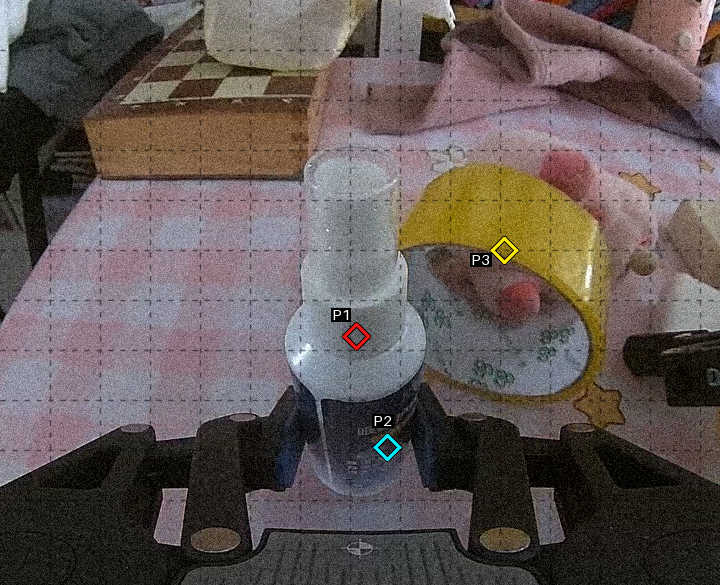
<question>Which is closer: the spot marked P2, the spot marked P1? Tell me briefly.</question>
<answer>Looks like the spot marked P1.</answer>
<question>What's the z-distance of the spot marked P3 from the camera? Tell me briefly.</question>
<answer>It's 0.141 m away.</answer>
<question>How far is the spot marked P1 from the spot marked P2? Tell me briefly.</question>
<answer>Close to 0.040 m.</answer>
